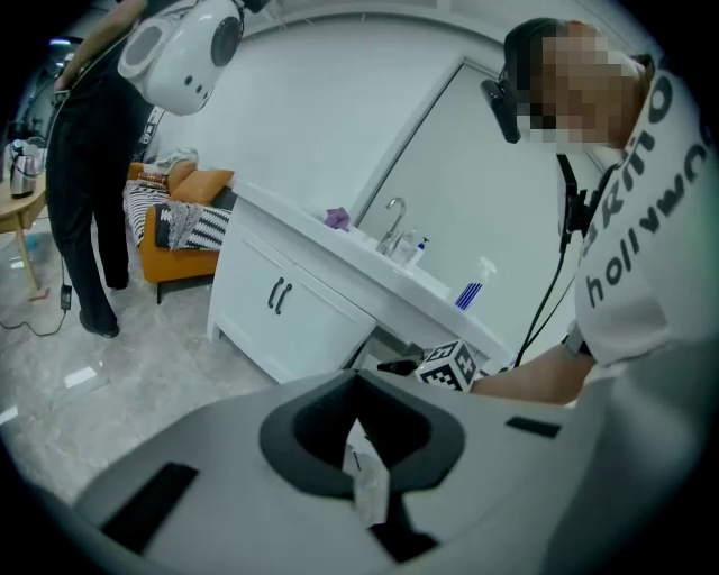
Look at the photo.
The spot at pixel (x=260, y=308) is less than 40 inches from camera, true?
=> Yep.
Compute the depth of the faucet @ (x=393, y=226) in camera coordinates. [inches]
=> 30.2 inches.
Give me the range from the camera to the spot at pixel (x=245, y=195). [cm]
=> 44.9 centimeters.
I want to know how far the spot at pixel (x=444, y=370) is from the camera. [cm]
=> 21.8 centimeters.
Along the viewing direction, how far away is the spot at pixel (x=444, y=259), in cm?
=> 96.5 centimeters.
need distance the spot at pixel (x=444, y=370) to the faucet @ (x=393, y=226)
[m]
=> 0.687 meters.
